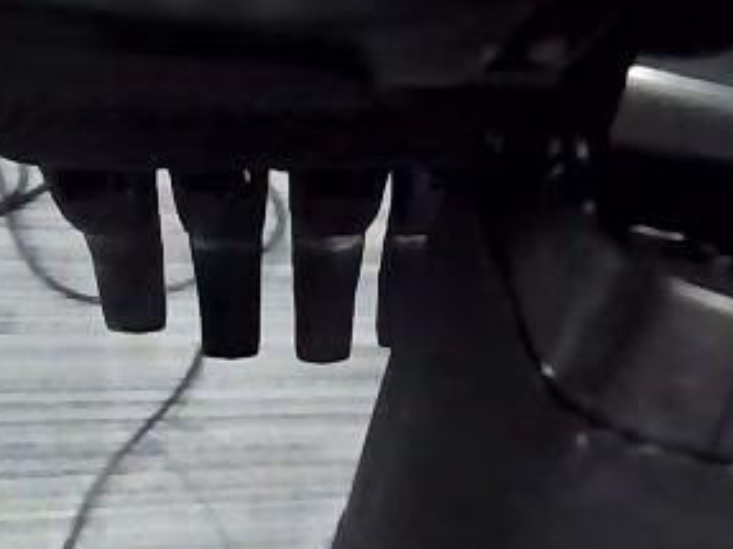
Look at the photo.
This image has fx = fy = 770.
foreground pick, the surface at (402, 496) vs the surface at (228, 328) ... the surface at (402, 496)
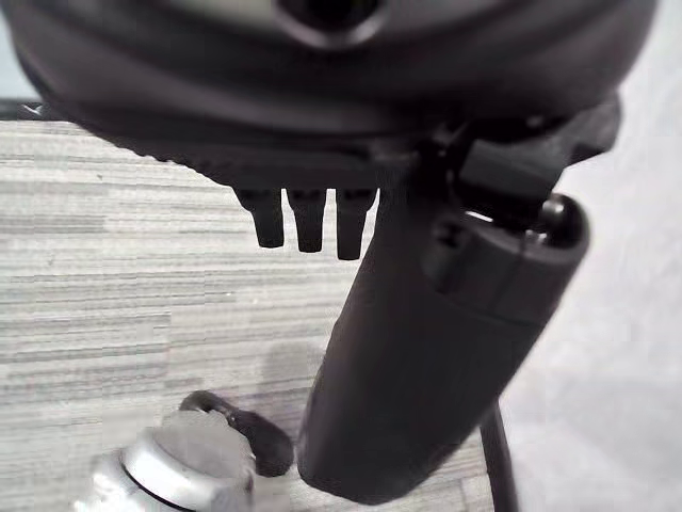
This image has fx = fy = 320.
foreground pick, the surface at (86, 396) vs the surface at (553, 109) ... the surface at (553, 109)
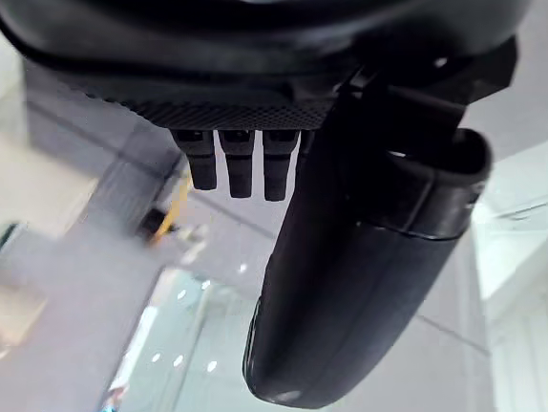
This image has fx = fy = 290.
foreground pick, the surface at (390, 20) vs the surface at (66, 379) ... the surface at (390, 20)
